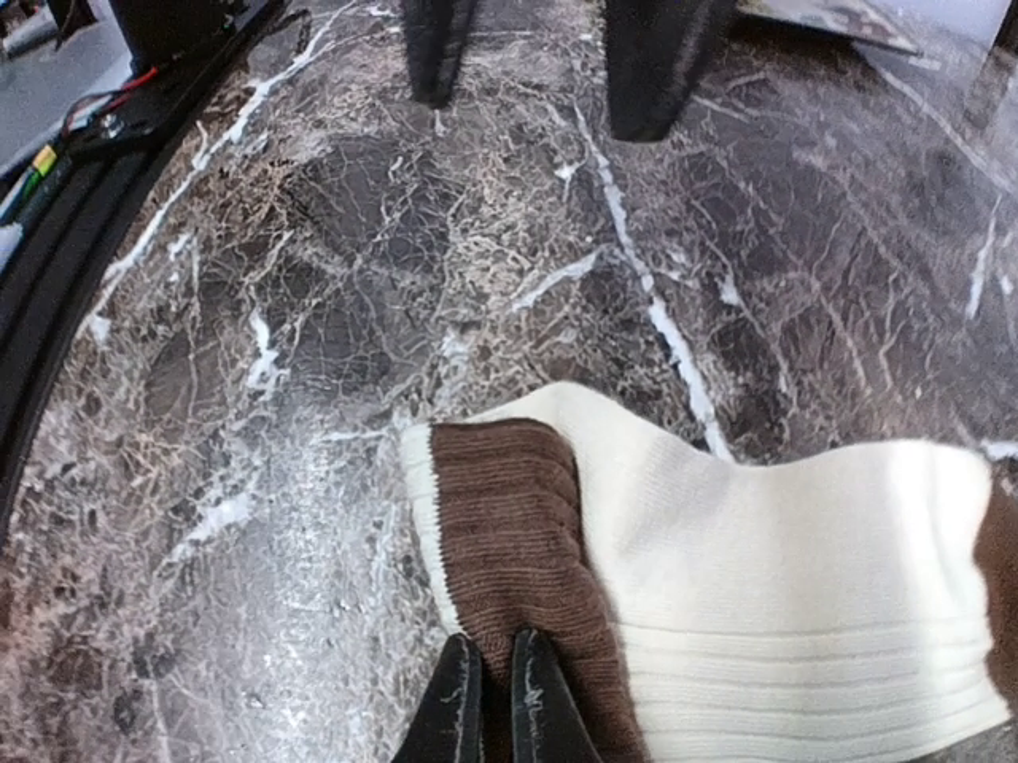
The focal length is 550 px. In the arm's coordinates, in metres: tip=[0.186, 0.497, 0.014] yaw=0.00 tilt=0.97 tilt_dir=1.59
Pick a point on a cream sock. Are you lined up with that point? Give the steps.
Cream sock: pixel (797, 604)
Spot straight below the gripper: (495, 658)
Offset right in the image ~ 0.064 m
Offset up in the image ~ 0.006 m
Image right, in the arm's axes = (cos(yaw), sin(yaw)) = (cos(0.00), sin(0.00)) = (1.000, 0.000)
Image up, in the arm's axes = (-sin(yaw), cos(yaw)) = (0.000, 1.000)
Move = offset right * image right + offset up * image up = 0.064 * (1.000, 0.000) + 0.006 * (0.000, 1.000) = (0.064, 0.006) m
New position = tip + move = (0.186, 0.497) + (0.064, 0.006) = (0.250, 0.503) m
Distance to move = sqrt(0.064**2 + 0.006**2) = 0.064 m
Lined up (within 0.02 m)? 0.064 >= 0.02, so no
